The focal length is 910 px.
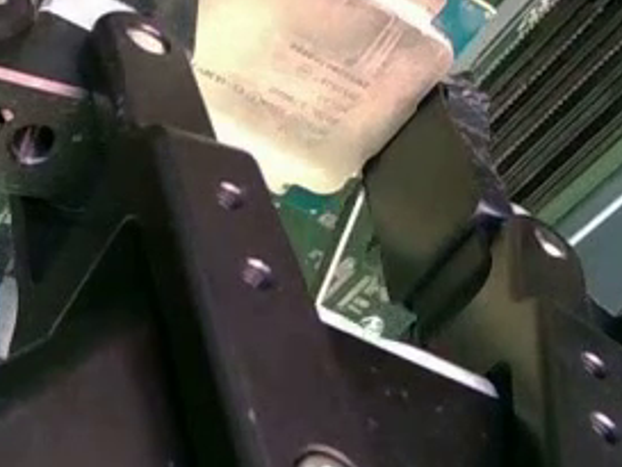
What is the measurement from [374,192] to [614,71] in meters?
0.088

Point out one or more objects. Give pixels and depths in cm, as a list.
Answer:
- cpu [308,64]: 14.5 cm

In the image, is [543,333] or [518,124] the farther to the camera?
[518,124]

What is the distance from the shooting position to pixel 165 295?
0.077 metres

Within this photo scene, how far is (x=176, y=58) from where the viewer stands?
108mm

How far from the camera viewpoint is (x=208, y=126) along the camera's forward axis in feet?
0.327

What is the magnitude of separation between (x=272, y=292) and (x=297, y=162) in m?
0.083

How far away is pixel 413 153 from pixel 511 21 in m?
0.073

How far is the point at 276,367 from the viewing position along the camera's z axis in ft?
0.233

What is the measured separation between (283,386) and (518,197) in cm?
18.2

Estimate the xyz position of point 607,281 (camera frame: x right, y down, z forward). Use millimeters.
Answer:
(72, 11, 230)

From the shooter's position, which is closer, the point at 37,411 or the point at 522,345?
the point at 37,411

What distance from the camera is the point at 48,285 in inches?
3.83

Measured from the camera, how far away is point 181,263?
0.076 metres

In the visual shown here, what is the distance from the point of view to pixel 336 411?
7.1 centimetres

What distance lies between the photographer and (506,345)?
4.13 inches

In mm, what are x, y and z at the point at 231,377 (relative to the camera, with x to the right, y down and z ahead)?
(-6, 10, 68)

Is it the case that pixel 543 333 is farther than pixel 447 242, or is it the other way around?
pixel 447 242
